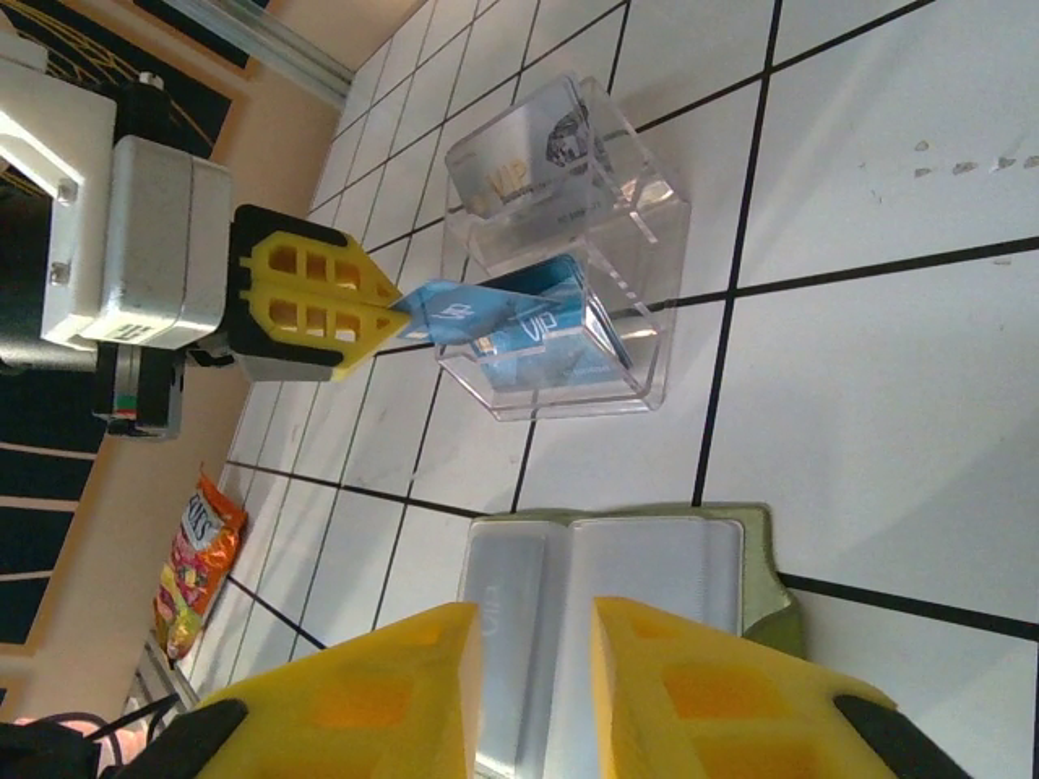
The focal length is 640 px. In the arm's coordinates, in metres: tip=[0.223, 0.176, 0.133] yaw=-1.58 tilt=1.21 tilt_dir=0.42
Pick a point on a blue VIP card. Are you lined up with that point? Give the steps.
Blue VIP card: at (448, 312)
Going straight down, the gripper lands at: (890, 696)
Gap right in the picture: about -0.090 m
Gap up in the picture: about 0.139 m
Picture right, in the arm's axes = (cos(yaw), sin(yaw)) = (cos(-1.58), sin(-1.58)) = (-0.009, -1.000)
Picture up, in the arm's axes = (-sin(yaw), cos(yaw)) = (1.000, -0.009)
Move = gap right * picture right + gap up * picture up = -0.090 * (-0.009, -1.000) + 0.139 * (1.000, -0.009) = (0.140, 0.089) m
New position = tip + move = (0.223, 0.176) + (0.140, 0.089) = (0.363, 0.265) m
Distance to move = sqrt(0.140^2 + 0.089^2) = 0.166 m
Lined up (within 0.02 m)? 0.166 >= 0.02, so no
